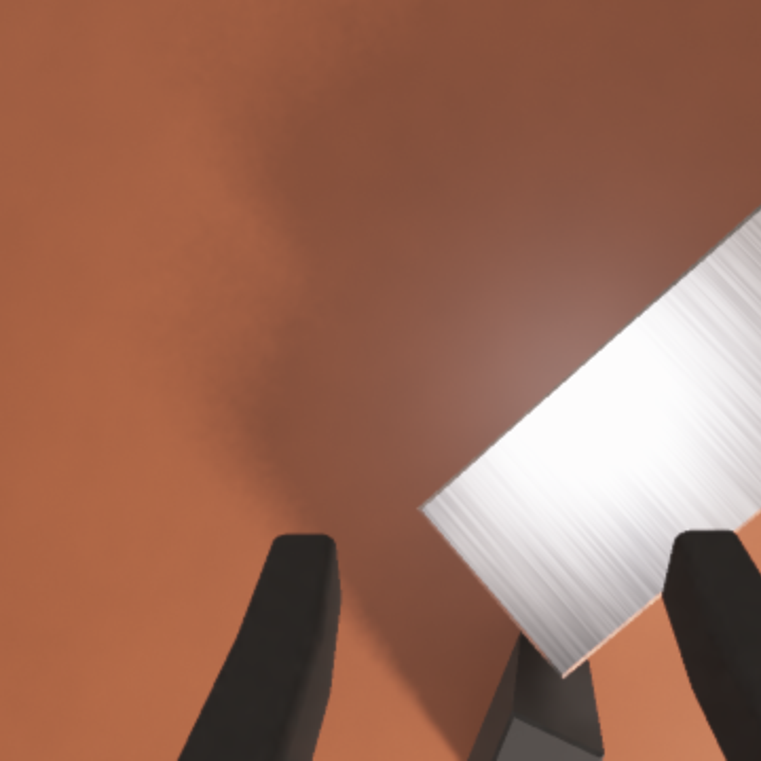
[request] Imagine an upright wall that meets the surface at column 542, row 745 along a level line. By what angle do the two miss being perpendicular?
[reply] 1°
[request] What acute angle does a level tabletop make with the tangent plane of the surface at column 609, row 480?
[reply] 0°
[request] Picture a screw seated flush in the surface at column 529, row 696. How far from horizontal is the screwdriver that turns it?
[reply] 0°
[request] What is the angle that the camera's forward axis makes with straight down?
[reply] 12°
